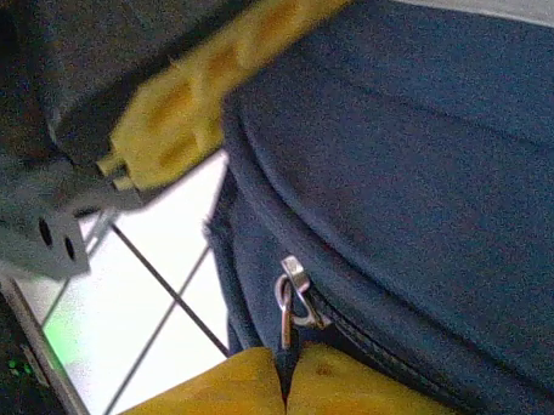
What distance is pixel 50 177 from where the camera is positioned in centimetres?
7.0

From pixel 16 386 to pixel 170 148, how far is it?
1.024 ft

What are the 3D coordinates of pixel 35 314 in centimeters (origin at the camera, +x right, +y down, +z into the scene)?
(-18.5, 8.2, 36.5)

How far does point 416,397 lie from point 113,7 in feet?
0.229

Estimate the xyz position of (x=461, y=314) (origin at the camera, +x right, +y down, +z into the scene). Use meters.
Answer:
(0.027, 0.016, 0.070)

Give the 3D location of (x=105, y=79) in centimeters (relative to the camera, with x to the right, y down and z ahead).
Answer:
(-2.2, -1.7, 6.2)

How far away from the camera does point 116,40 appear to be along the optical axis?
6.3cm

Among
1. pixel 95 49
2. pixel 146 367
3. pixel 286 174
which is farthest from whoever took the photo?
pixel 146 367

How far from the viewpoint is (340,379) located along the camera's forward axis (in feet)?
0.253

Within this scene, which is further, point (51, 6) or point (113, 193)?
point (113, 193)

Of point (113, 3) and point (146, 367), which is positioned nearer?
point (113, 3)

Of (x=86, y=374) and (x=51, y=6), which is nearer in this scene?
(x=51, y=6)

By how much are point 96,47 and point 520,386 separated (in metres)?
0.073

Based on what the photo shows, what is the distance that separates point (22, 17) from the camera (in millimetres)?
70

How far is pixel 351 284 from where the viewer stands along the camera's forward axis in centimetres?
7.9

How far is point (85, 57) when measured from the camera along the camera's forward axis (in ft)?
0.205

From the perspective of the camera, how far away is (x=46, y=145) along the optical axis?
6.6 cm

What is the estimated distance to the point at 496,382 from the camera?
0.066 m

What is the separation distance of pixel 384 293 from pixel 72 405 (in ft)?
1.002

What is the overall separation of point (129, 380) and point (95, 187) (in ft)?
0.807

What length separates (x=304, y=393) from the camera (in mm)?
72

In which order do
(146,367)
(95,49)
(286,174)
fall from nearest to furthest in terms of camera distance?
(95,49) < (286,174) < (146,367)

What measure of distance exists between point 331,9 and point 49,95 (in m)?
0.053
